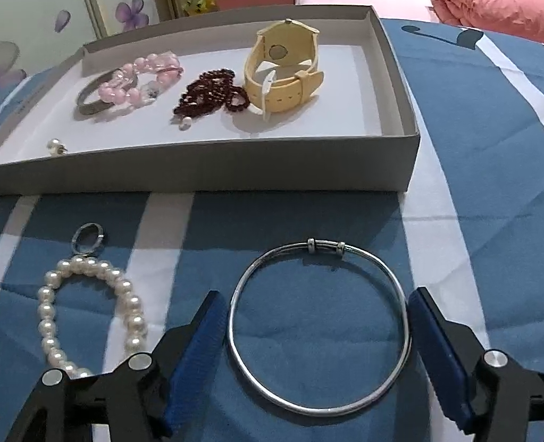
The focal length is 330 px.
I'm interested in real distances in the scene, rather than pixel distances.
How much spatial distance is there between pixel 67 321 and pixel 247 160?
0.119 m

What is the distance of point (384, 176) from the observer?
5.58 inches

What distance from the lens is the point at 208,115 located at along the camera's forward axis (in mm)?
211

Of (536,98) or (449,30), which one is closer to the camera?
(536,98)

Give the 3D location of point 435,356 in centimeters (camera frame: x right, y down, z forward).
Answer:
(4.5, 3.9, 7.9)

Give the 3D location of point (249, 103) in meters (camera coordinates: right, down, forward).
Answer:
(-0.016, -0.078, 0.210)

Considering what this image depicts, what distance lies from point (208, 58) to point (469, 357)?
296 mm

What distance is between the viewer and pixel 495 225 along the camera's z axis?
13.1 centimetres

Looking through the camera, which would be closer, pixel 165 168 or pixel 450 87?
pixel 165 168

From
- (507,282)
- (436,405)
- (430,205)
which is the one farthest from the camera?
(430,205)

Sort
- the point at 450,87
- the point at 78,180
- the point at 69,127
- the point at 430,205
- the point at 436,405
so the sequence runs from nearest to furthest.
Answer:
1. the point at 436,405
2. the point at 430,205
3. the point at 78,180
4. the point at 450,87
5. the point at 69,127

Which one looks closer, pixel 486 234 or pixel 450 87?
pixel 486 234

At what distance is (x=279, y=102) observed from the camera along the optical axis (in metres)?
0.191

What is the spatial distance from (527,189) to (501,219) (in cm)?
3.4

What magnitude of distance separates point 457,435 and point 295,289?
0.086m

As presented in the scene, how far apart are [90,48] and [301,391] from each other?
0.398 metres

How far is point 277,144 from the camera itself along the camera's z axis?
0.134 metres

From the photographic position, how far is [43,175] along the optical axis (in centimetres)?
17.1

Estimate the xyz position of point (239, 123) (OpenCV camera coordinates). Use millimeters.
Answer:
(-21, -61, 200)

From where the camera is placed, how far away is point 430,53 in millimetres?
243

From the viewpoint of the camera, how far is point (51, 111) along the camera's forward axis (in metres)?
0.274

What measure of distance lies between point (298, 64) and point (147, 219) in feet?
0.539

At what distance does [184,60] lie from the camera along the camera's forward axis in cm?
27.8
